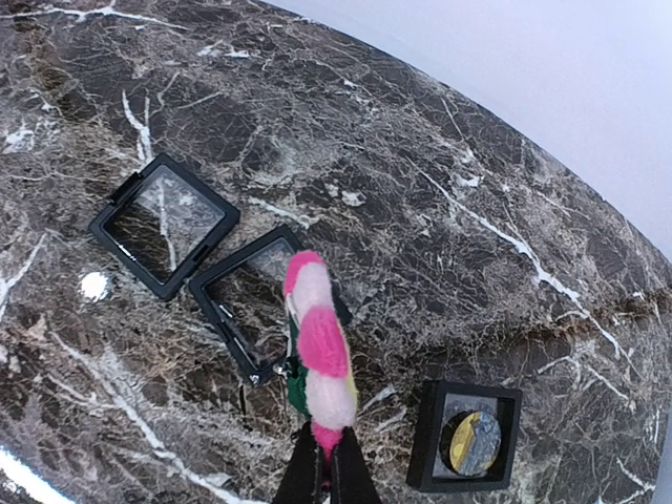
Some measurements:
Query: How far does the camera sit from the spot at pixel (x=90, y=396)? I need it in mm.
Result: 162 millimetres
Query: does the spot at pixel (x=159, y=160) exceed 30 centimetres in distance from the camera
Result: no
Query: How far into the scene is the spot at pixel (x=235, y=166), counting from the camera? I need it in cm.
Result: 22.9 centimetres
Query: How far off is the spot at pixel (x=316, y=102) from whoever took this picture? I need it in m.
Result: 0.262 metres
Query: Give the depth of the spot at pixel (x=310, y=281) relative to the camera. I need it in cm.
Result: 9.4 centimetres
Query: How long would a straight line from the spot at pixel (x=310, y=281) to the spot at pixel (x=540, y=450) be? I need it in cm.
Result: 24.9 centimetres
